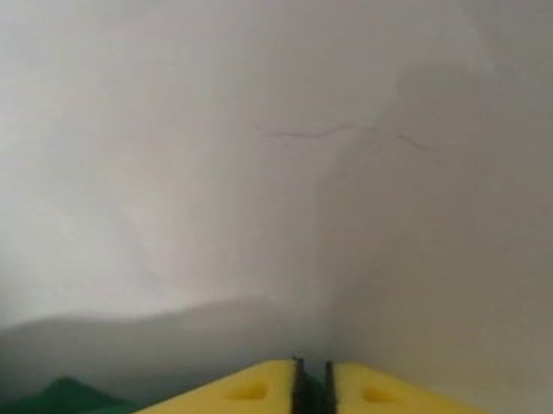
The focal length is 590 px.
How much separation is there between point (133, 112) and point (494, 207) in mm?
57

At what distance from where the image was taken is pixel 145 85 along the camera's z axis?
0.091 metres

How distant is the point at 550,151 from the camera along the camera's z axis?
70 millimetres

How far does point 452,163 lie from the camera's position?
76 millimetres

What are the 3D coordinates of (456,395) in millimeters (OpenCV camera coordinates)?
(28, 29, 91)

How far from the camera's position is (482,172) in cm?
7.5

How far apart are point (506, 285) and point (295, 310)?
0.112ft

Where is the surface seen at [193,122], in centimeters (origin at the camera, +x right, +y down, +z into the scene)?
(-1.3, -1.3, 9.0)

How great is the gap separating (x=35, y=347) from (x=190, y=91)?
0.251ft

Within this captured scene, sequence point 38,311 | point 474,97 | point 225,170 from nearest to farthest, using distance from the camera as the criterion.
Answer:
1. point 474,97
2. point 225,170
3. point 38,311

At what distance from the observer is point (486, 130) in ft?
0.238

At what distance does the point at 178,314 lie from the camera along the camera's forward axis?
0.109 meters

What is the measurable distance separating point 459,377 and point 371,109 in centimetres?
4.4

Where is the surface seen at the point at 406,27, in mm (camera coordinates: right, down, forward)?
(16, -22, 71)

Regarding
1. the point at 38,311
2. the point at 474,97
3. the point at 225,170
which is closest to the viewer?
the point at 474,97

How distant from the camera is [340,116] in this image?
8.0 cm

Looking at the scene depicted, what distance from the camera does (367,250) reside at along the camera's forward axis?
0.087 m

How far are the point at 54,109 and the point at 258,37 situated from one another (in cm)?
4.2

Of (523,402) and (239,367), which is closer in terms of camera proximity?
(523,402)

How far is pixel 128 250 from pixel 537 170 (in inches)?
2.78

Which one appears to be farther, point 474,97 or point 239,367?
point 239,367

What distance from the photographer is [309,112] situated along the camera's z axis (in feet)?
0.268

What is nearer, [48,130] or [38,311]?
[48,130]
